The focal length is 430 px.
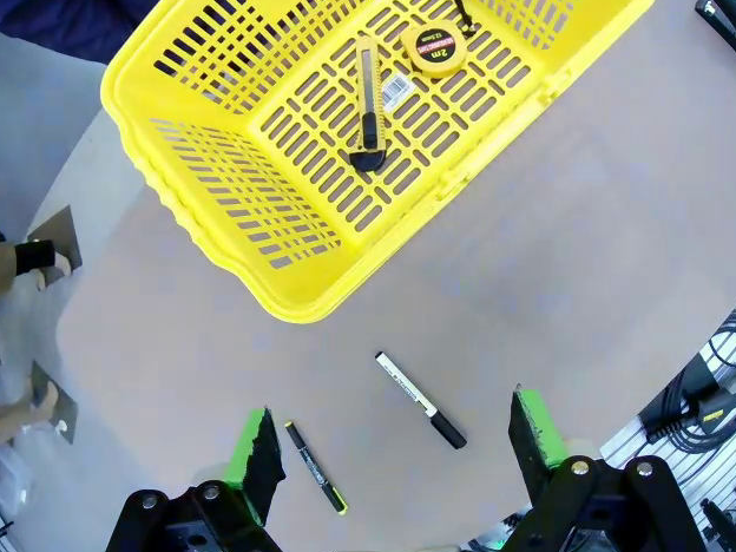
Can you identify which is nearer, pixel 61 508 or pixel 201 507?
pixel 201 507

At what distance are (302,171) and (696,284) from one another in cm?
45.4

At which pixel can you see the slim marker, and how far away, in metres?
(314, 468), 0.464 metres

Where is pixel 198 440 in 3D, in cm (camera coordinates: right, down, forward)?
(-21.9, 21.3, 49.5)

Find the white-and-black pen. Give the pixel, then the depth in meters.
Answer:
(421, 400), 0.431 meters

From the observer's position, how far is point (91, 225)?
5.025 feet

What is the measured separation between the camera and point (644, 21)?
1.162ft

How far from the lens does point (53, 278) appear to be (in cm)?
159.3

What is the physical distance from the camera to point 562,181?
15.50 inches

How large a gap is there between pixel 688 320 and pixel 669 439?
10.40 inches

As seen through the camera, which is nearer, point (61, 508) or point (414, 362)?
point (414, 362)

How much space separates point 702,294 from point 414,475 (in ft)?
1.28

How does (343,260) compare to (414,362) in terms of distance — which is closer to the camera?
(343,260)

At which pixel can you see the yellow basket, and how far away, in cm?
(283, 301), 25.6 cm

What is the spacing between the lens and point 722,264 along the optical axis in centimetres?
36.5

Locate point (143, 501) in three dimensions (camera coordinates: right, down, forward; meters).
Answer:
(-0.057, 0.057, 0.087)

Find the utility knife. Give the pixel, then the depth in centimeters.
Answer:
[368,105], 40.3 centimeters

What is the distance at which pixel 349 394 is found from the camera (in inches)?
17.82

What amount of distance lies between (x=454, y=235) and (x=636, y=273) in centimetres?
20.1

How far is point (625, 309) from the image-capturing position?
0.39 m

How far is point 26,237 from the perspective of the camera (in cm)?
163.7

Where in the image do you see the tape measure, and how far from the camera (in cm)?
(435,47), 37.4 cm
